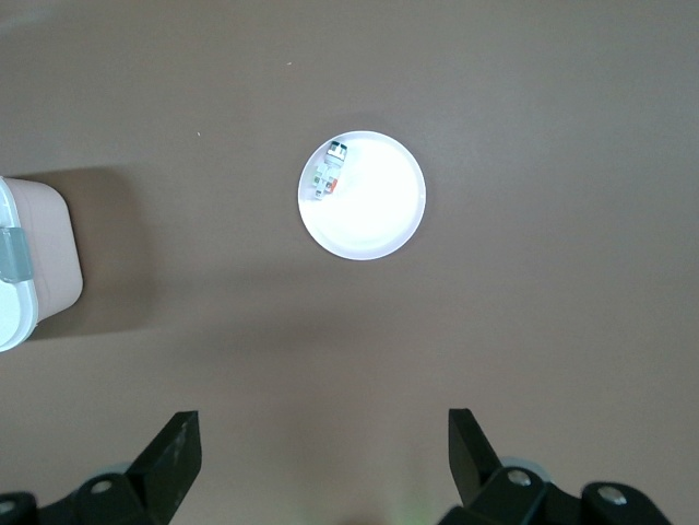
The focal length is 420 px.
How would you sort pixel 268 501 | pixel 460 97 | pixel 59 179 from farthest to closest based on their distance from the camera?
pixel 268 501 → pixel 59 179 → pixel 460 97

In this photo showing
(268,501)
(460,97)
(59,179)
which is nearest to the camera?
(460,97)

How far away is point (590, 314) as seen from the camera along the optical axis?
63.8cm

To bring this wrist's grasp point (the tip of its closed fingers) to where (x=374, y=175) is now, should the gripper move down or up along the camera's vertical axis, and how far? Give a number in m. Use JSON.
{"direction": "up", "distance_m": 0.188}

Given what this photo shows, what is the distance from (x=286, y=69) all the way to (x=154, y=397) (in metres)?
0.554

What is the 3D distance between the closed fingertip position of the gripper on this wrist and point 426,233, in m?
0.493

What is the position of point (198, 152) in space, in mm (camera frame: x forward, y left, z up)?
(625, 228, 165)

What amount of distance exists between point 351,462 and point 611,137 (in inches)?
24.98

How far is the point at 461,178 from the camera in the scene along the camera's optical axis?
61.5 centimetres

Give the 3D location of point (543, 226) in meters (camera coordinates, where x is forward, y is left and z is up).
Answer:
(0.621, -0.282, 0.055)

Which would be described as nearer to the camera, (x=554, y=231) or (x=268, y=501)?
(x=554, y=231)

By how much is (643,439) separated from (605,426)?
0.065m

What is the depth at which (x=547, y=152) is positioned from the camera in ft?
1.983

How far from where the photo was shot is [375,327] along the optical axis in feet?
2.149

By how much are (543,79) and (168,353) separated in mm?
698

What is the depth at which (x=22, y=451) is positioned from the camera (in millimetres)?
713

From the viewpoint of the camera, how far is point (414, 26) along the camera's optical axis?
586 mm

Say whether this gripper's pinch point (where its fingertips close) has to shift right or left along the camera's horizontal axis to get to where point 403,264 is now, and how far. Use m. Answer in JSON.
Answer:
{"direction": "right", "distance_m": 0.088}

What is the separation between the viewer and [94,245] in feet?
2.141

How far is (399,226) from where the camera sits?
2.043ft

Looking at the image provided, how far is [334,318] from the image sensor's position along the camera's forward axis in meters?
0.655

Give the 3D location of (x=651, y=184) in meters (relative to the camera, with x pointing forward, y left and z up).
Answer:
(0.605, -0.433, 0.116)

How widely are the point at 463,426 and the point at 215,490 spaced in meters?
0.717

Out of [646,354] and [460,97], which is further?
[646,354]

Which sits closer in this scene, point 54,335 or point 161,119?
point 161,119

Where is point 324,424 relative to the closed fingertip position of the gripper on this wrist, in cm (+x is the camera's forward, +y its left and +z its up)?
(51.9, 3.3, -20.0)

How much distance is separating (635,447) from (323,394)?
1.656 ft
